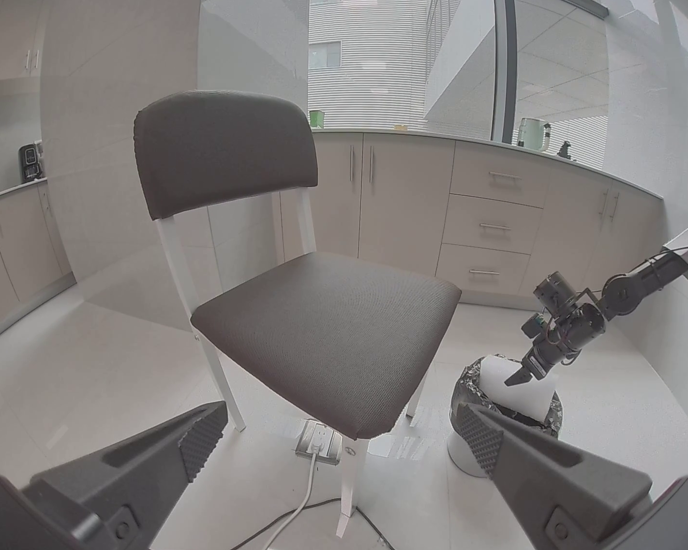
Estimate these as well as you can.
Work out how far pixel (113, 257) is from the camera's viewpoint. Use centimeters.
Roughly 86.5 centimeters.
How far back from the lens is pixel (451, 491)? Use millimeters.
Roughly 462 millimeters.
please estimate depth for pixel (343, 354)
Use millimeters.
Roughly 304 millimeters.
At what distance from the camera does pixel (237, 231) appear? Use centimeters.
Roughly 87.8 centimeters.
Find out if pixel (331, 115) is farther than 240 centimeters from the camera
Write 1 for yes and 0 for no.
0
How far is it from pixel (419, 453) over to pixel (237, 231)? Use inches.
Roughly 36.4 inches.
